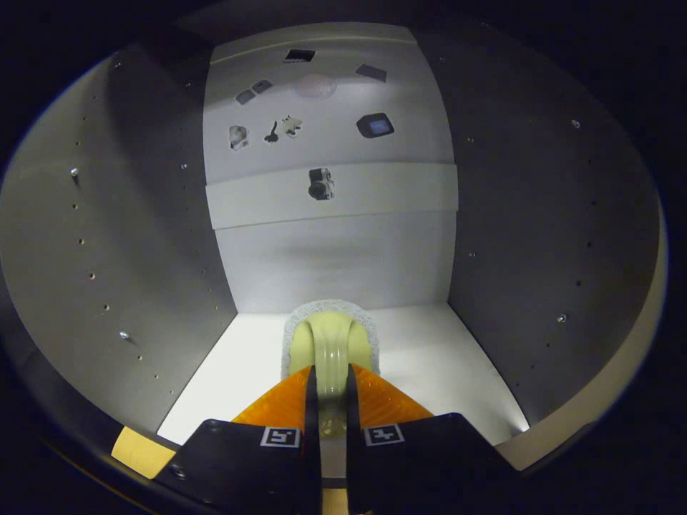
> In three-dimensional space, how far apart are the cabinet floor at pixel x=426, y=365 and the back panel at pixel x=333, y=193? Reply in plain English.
Measured in 3D, the distance from the cabinet floor at pixel x=426, y=365 to the back panel at pixel x=333, y=193 is 26.6 centimetres.
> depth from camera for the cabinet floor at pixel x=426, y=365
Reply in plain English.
In this image, the depth of the cabinet floor at pixel x=426, y=365 is roughly 22.6 centimetres.
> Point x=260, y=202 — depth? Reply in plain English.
Point x=260, y=202 lies at roughly 29.9 centimetres from the camera.
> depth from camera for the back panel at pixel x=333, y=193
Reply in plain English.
The back panel at pixel x=333, y=193 appears at a camera distance of 29.6 centimetres.
